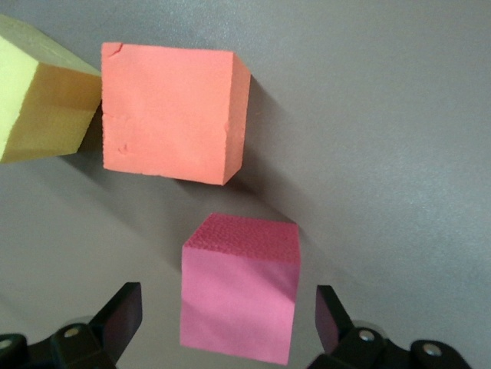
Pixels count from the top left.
If the yellow block seen at 34,108 were nudged slightly to the right from the camera's view, would the yellow block seen at 34,108 and the orange block seen at 173,115 end up closer together or further apart? Answer: Closer together.
Dragging the yellow block seen at 34,108 to the right in the image: toward the centre or away from the centre? Answer: Toward the centre.
If the photo were rotated 90 degrees clockwise, which would be further left: the yellow block seen at 34,108 or the pink block seen at 239,297? Answer: The pink block.
